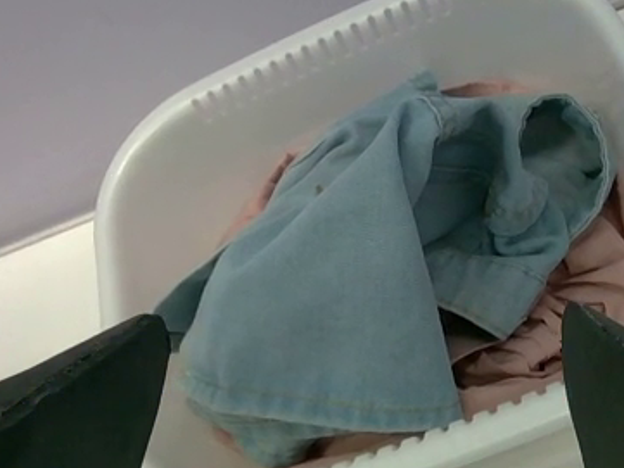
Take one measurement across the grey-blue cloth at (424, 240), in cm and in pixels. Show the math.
Real size ≈ 28.3 cm
Edge pixels: (235, 440), (562, 95)
Apparent size = √((562 − 235)² + (440 − 95)²) = 475 px
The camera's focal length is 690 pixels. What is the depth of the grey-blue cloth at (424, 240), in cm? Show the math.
Distance from the camera = focal length × real size / apparent size = 690 × 28.3 / 475 = 41.1 cm
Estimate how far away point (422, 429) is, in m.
0.317
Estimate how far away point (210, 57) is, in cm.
53.0
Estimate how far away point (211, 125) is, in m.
0.463
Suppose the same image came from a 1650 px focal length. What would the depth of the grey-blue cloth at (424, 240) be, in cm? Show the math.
Distance from the camera = focal length × real size / apparent size = 1650 × 28.3 / 475 = 98.3 cm
